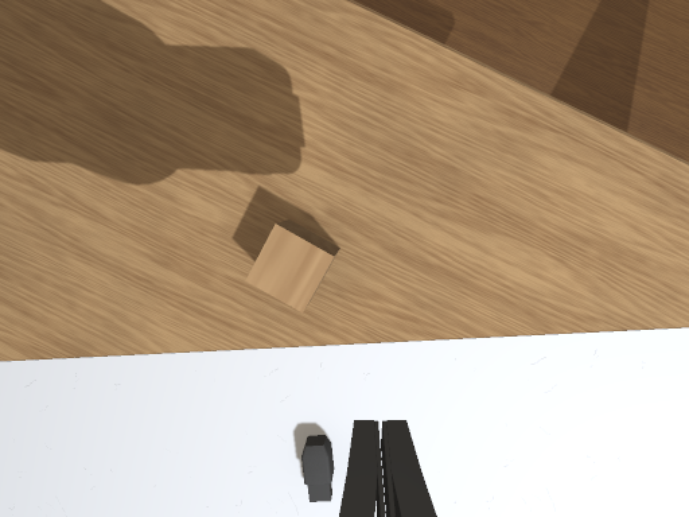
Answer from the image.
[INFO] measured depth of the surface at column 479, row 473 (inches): 11.1
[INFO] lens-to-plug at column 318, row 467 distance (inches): 10.7
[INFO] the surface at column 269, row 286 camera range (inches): 9.5
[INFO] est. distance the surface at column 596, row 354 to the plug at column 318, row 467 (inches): 6.9
